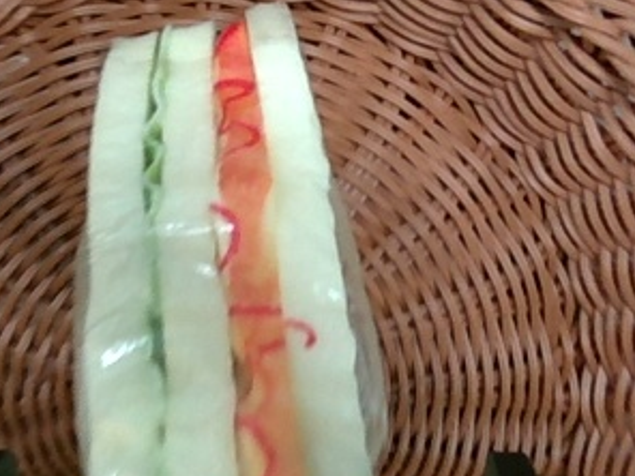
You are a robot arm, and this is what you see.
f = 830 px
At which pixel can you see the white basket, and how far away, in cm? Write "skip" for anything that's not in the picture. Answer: skip
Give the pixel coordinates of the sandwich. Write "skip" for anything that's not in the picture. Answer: (230, 384)
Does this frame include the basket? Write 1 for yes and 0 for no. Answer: 1
